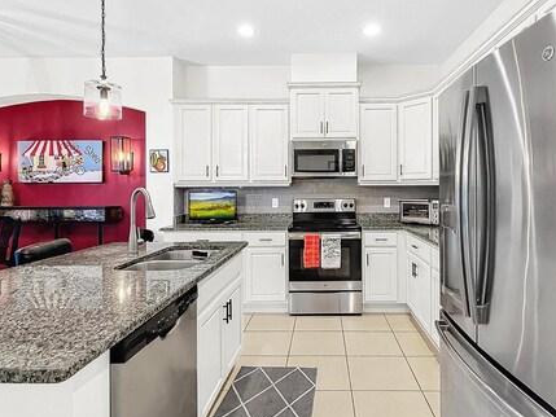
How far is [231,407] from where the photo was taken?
8.19ft

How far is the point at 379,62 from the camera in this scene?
14.6 feet

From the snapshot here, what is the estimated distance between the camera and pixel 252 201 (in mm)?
4804

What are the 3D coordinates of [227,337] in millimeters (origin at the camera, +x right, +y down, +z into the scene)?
(-302, 804, 2573)

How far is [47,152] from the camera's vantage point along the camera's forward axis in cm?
583

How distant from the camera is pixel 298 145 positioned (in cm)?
435

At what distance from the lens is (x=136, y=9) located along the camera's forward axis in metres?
3.32

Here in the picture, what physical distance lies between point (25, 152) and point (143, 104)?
2380mm

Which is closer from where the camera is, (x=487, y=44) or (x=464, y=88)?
(x=464, y=88)

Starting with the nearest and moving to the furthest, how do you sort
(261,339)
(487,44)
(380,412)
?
(380,412) → (487,44) → (261,339)

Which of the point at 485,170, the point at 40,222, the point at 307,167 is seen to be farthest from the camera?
the point at 40,222

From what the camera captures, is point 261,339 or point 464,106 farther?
point 261,339

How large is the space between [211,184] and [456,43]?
304 cm

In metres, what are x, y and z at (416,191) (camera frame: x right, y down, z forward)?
(1.68, -0.22, 4.52)

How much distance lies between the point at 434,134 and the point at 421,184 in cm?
56

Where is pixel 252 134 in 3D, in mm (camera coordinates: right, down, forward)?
(-276, -857, 4459)

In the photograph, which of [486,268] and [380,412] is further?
[380,412]

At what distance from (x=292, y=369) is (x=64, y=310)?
6.29 feet

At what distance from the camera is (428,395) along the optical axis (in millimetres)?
2475

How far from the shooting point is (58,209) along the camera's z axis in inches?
214

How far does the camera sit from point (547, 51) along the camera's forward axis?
1011 mm

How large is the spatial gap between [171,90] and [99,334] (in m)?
3.82

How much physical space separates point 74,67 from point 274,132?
2390 millimetres
